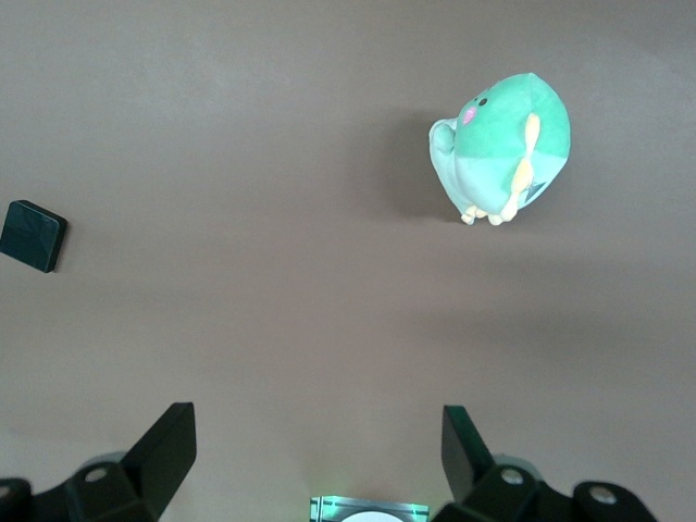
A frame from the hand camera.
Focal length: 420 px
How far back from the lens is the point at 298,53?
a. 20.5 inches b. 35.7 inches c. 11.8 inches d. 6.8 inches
a. 20.5 inches
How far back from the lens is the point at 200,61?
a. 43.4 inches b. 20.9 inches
b. 20.9 inches
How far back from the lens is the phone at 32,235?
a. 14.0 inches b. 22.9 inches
b. 22.9 inches
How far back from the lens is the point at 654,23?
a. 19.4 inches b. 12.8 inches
a. 19.4 inches
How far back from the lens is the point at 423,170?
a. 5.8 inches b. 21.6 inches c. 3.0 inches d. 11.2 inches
b. 21.6 inches
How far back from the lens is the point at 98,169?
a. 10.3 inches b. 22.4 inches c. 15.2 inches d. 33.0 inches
b. 22.4 inches
